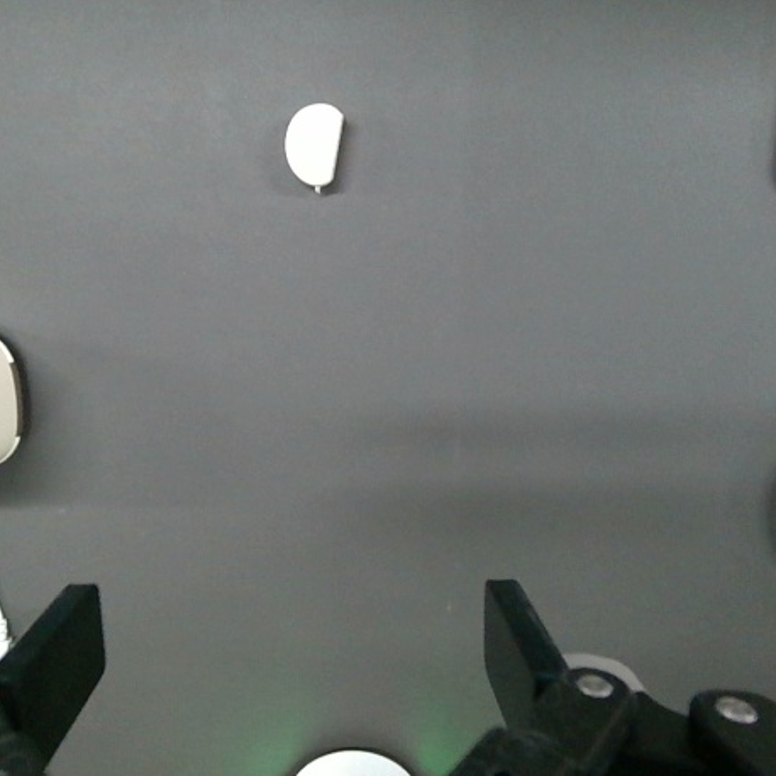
Distance from the jaw tips to the bun at [312, 143] along the approach axis? Use a full sentence.
For the fingertips to be even with the bun at [312, 143], the arm must advance 385 mm.
How much up or down, in tool terms, separates the jaws' aim from the bun at [312, 143]? Use a full sentence.
For the arm to point straight at the bun at [312, 143], its up/down shift in the gripper's own frame is 217 mm up.
